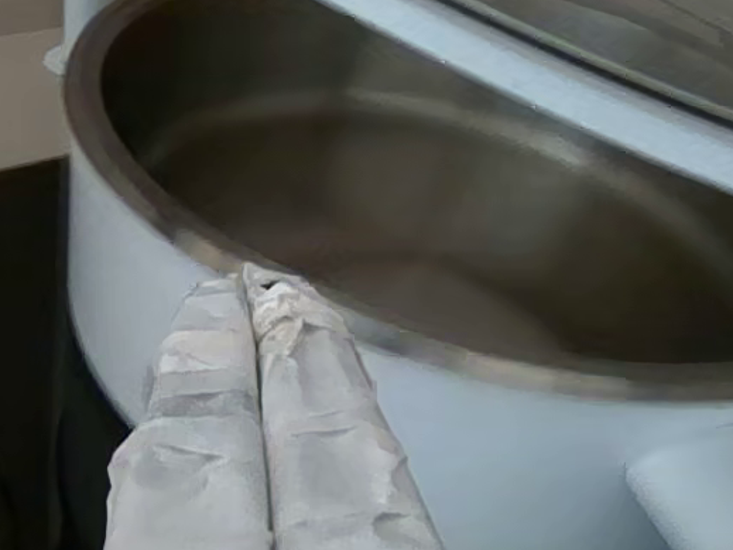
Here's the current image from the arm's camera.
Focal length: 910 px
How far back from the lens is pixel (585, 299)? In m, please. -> Approximately 0.47 m.
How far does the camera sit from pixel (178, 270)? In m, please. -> 0.28 m.
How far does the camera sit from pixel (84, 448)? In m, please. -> I'd say 0.33 m.
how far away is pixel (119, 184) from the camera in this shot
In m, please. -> 0.29 m from the camera.
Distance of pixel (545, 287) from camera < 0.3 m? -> no
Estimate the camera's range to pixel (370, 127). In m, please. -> 0.53 m.
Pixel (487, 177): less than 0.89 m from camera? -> yes
